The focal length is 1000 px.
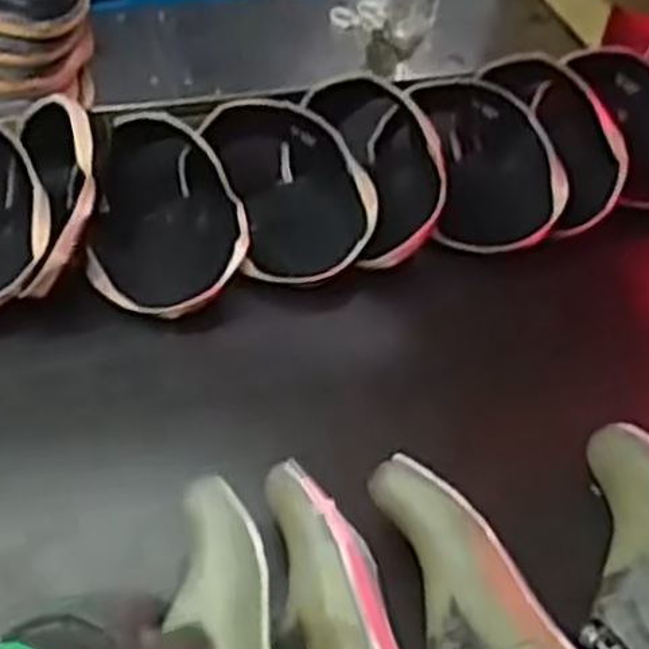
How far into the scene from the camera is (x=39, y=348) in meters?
0.87

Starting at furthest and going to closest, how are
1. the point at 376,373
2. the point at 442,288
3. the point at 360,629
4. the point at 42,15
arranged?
the point at 42,15 > the point at 442,288 > the point at 376,373 > the point at 360,629

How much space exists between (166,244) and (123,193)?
0.286 ft

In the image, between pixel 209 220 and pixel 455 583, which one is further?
pixel 209 220

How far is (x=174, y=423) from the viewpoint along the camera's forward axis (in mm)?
829

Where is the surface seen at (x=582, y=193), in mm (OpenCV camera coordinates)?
(263, -134, 1034)

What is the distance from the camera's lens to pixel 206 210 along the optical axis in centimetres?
97.1

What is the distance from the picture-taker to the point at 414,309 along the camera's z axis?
2.942 feet

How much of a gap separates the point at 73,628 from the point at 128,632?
0.08 meters

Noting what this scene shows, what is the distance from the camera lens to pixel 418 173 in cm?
102.6

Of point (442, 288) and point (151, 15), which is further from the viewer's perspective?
point (151, 15)

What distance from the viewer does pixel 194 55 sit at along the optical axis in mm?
1178

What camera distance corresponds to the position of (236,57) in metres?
1.18

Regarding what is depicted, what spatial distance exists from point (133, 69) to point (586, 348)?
59.6cm

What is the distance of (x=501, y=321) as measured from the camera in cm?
93.9

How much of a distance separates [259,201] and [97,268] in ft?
0.61

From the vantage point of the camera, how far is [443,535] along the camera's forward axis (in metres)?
0.69

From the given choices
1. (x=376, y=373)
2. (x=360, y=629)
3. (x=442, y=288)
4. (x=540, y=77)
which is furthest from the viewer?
(x=540, y=77)

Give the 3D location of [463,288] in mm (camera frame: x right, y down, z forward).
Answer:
(129, -33, 935)

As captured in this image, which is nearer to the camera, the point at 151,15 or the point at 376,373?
the point at 376,373

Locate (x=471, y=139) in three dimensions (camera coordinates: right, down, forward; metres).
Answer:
(0.161, -0.203, 1.106)

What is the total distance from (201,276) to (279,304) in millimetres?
77

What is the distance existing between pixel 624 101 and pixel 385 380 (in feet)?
1.75
